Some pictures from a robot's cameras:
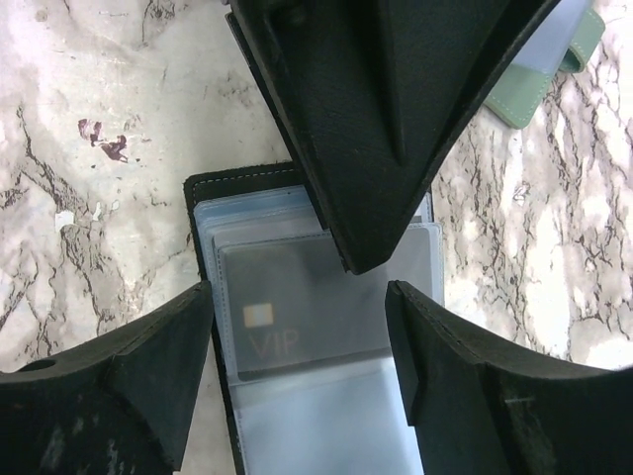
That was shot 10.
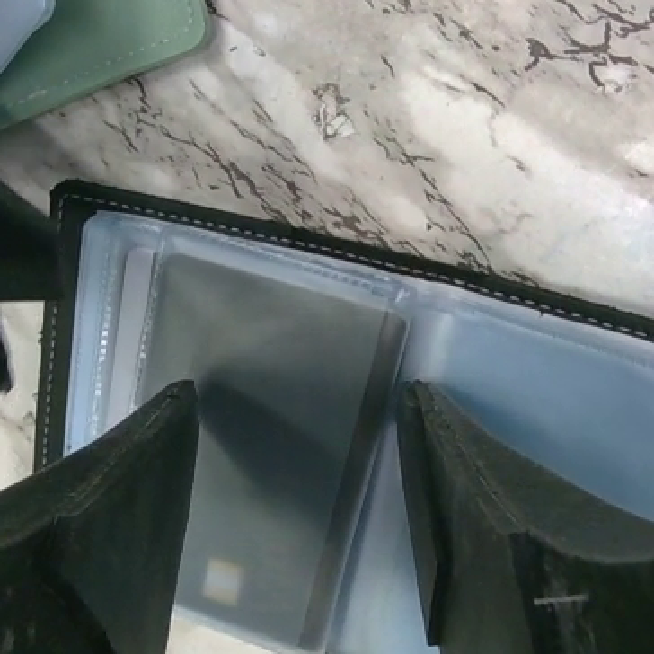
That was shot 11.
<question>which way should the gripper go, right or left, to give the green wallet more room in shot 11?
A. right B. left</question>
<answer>A</answer>
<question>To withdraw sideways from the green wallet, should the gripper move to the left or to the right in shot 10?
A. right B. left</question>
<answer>B</answer>
